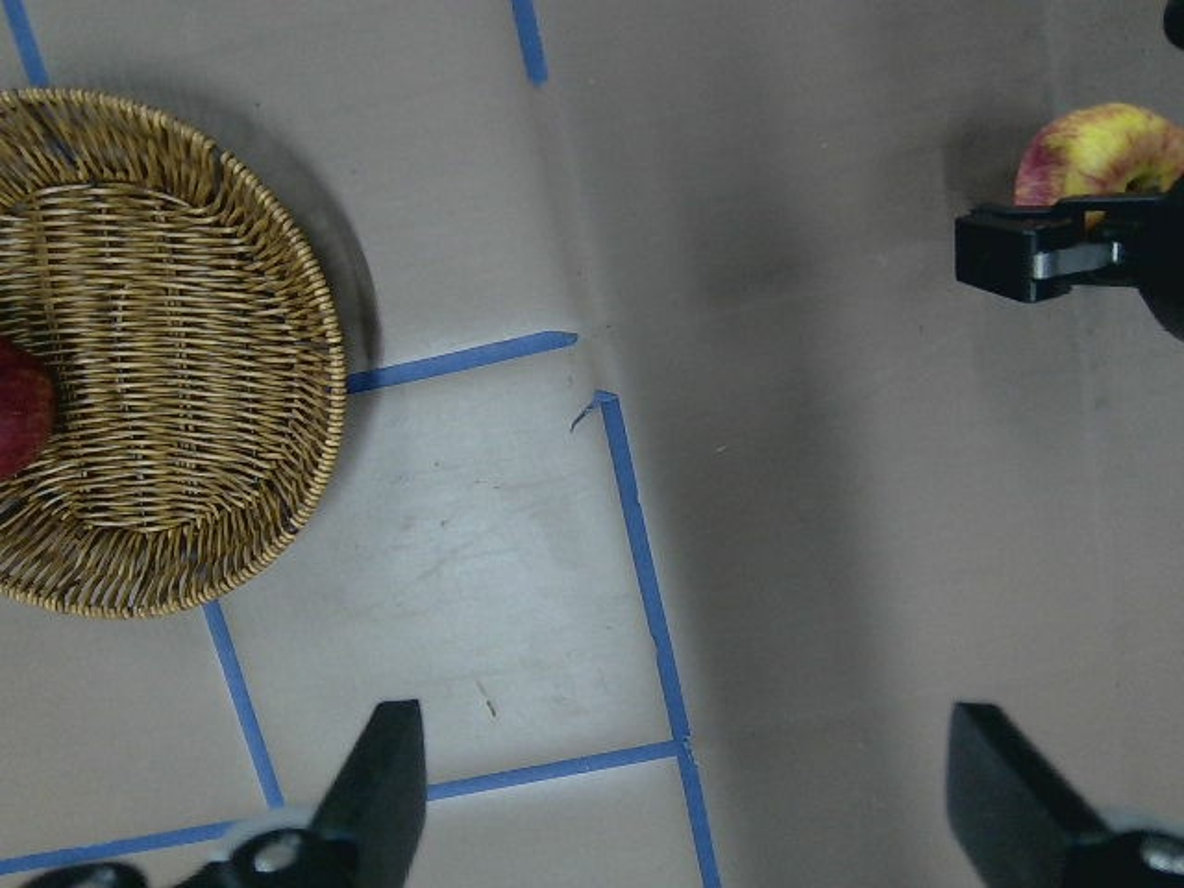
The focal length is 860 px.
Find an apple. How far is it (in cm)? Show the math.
Pixel: (26, 387)
Edges: (27, 354), (27, 465)
Apparent size = 465 - 354 = 111 px
True size ~ 5.5 cm
Depth = focal length * true size / apparent size = 860 * 5.5 / 111 = 42.6 cm
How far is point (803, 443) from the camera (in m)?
0.449
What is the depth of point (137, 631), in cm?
48.1
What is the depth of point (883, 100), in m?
0.408
